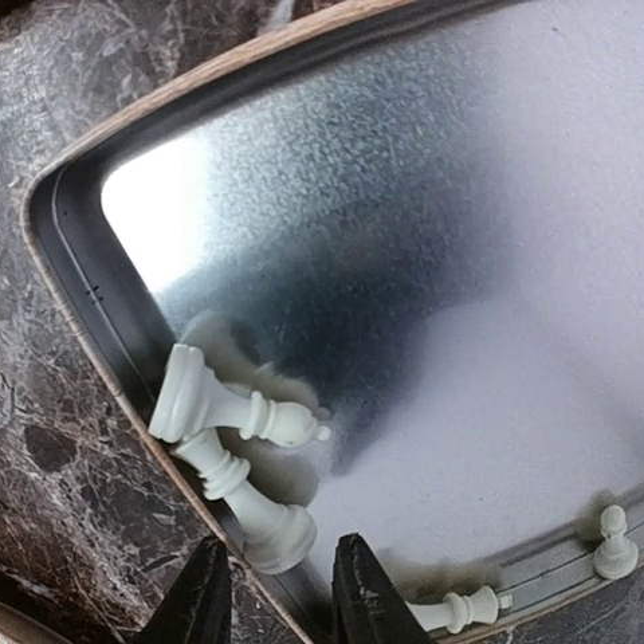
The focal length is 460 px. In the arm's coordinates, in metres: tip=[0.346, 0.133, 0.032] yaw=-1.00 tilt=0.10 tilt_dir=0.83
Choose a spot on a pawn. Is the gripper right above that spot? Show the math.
Pawn: pixel (616, 557)
Going straight down, the gripper lands at: (282, 542)
Offset right in the picture ≈ 0.106 m
Offset up in the picture ≈ -0.027 m
Picture right, in the arm's axes = (cos(yaw), sin(yaw)) = (cos(-1.00), sin(-1.00)) = (0.540, -0.841)
Picture up, in the arm's axes = (-sin(yaw), cos(yaw)) = (0.841, 0.540)
Move = offset right × picture right + offset up × picture up = 0.106 × (0.540, -0.841) + (-0.027) × (0.841, 0.540) = (0.035, -0.104) m
New position = tip + move = (0.346, 0.133) + (0.035, -0.104) = (0.381, 0.029) m
Length of the move = √(0.035² + (-0.104)²) = 0.110 m
Lined up (within 0.02 m)? 0.110 ≥ 0.02, so no
